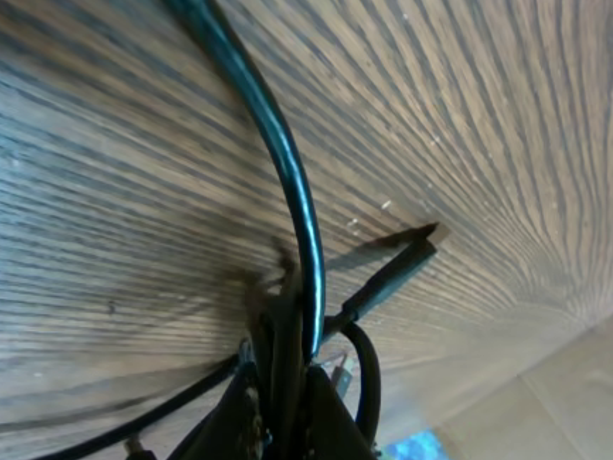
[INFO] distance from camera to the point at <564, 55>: 11.5 cm
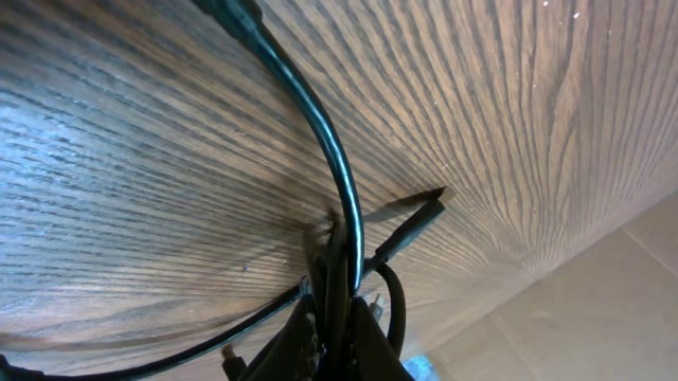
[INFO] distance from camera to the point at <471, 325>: 93.9 cm
